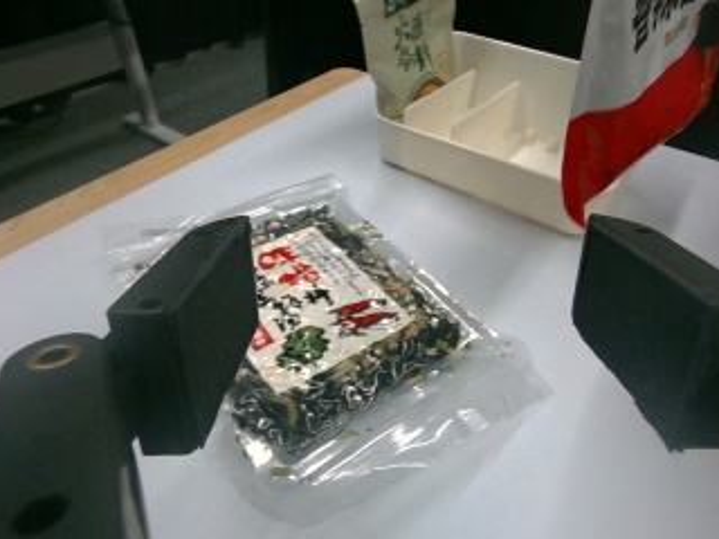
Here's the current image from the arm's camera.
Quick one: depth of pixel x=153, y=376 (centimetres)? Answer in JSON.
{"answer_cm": 7.6}

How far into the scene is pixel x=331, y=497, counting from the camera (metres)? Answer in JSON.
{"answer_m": 0.242}

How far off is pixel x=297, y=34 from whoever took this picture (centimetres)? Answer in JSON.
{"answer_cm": 132.8}

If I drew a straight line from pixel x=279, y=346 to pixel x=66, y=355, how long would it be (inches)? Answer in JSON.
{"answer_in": 8.7}

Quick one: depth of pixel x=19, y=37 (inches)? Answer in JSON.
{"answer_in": 61.4}

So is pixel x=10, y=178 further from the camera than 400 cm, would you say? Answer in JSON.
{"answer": false}

